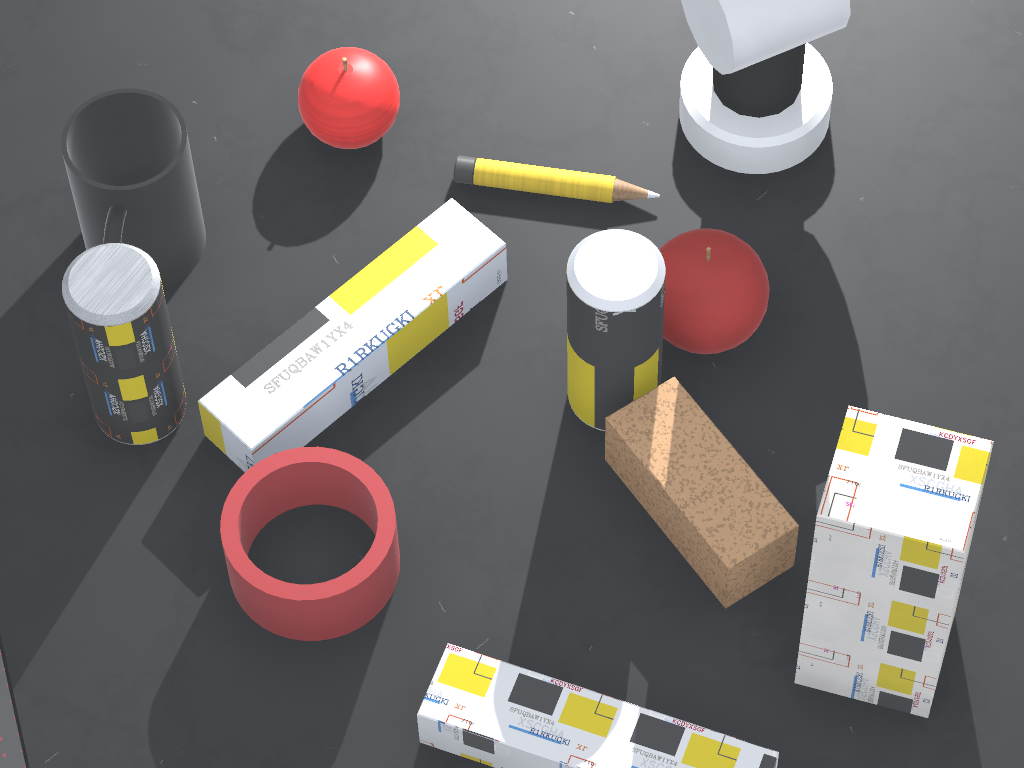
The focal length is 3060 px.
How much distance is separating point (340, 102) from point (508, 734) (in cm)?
41.4

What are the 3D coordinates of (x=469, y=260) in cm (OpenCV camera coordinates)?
(-2.4, -7.1, 175.3)

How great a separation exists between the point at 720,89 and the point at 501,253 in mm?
168

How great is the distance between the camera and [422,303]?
1738 millimetres

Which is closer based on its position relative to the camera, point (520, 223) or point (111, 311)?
point (111, 311)

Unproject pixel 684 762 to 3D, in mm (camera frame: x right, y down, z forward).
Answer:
(90, 197, 1590)

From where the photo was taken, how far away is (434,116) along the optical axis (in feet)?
6.088

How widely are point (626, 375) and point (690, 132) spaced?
0.211 m

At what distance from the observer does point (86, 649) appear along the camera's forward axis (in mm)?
1671

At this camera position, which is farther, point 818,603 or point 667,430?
point 667,430

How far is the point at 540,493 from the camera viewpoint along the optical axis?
1.717 metres

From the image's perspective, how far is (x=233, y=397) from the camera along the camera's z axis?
5.604 feet

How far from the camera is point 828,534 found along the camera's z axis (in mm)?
1505

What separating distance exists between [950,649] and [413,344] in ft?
1.154

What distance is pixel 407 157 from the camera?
6.037ft

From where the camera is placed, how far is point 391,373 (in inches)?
69.21

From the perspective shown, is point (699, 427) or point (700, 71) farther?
point (700, 71)
